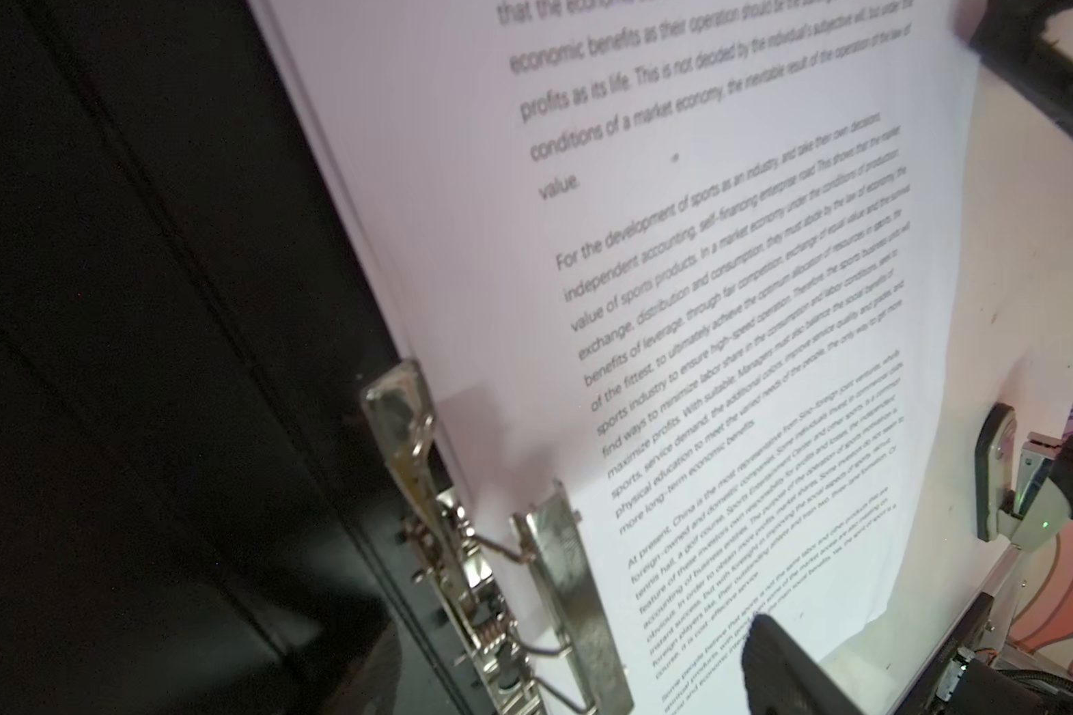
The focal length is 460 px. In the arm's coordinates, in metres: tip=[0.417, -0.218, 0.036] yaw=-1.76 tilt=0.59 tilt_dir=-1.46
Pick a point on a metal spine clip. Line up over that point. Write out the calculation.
Metal spine clip: pixel (570, 595)
Spot straight below the gripper: (557, 655)
Error right in the image ≈ 0.001 m
Error up in the image ≈ 0.015 m
Image right, in the arm's axes = (cos(yaw), sin(yaw)) = (cos(-1.76), sin(-1.76)) = (-0.188, -0.982)
Image up, in the arm's axes = (-sin(yaw), cos(yaw)) = (0.982, -0.188)
Move = error right * image right + error up * image up = 0.001 * (-0.188, -0.982) + 0.015 * (0.982, -0.188) = (0.015, -0.004) m
Target = tip + move = (0.417, -0.218) + (0.015, -0.004) = (0.432, -0.222) m
Distance to move = sqrt(0.015^2 + (-0.004)^2) = 0.016 m
Lined up before the move (within 0.02 m)? 0.016 < 0.02, so yes
